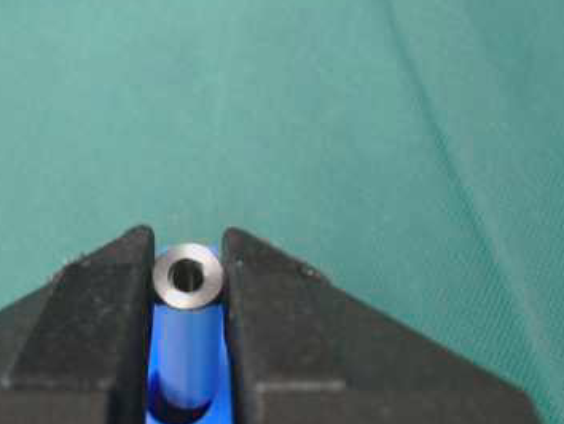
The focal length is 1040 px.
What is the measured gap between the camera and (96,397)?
9.6 cm

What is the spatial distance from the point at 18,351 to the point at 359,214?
0.178 metres

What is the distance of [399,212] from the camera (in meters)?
0.274

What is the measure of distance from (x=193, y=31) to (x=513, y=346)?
126 millimetres

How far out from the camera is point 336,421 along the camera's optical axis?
0.091 meters

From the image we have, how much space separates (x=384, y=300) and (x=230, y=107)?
0.230ft

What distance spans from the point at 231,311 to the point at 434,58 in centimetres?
18.0

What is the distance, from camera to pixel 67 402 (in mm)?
93

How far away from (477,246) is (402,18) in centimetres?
7.5

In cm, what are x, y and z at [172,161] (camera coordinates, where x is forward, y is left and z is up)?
(28.0, 3.0, 1.4)

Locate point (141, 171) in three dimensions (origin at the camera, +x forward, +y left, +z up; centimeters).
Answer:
(27.8, 3.8, 1.1)

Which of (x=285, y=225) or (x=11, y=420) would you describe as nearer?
(x=11, y=420)

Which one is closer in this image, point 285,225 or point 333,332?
point 333,332

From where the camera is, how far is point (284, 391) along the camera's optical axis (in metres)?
0.099

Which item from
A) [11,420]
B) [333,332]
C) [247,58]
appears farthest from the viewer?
[247,58]

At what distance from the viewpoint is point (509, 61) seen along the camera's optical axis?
298mm

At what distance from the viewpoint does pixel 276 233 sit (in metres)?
0.270

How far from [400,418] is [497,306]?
17.6 centimetres

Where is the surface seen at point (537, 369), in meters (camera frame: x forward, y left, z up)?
(0.254, -0.061, -0.038)

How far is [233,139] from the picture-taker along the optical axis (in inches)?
11.16

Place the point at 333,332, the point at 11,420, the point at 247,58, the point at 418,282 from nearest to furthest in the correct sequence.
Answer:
the point at 11,420, the point at 333,332, the point at 418,282, the point at 247,58

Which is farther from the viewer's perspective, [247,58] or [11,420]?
[247,58]

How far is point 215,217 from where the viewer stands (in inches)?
10.71
